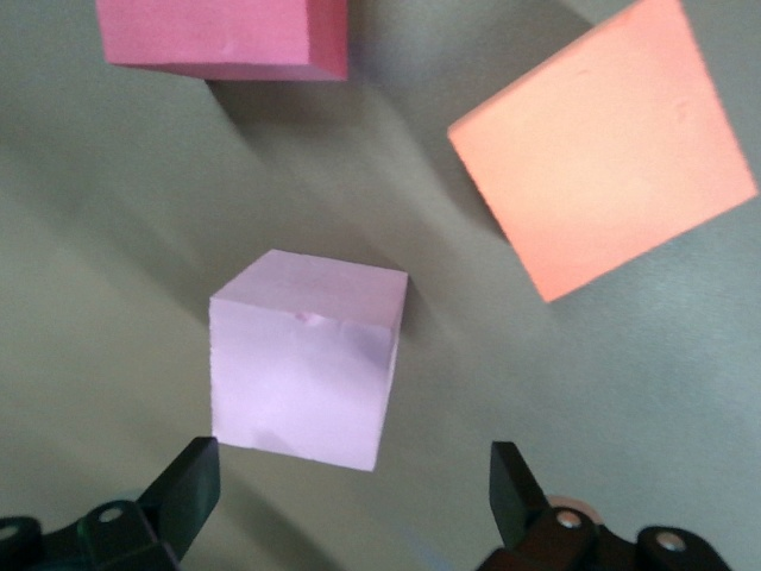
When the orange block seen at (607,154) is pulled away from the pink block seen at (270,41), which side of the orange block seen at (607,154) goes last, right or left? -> left
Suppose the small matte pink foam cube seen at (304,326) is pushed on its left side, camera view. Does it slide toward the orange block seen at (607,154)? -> yes
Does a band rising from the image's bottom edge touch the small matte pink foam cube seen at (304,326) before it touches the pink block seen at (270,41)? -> yes
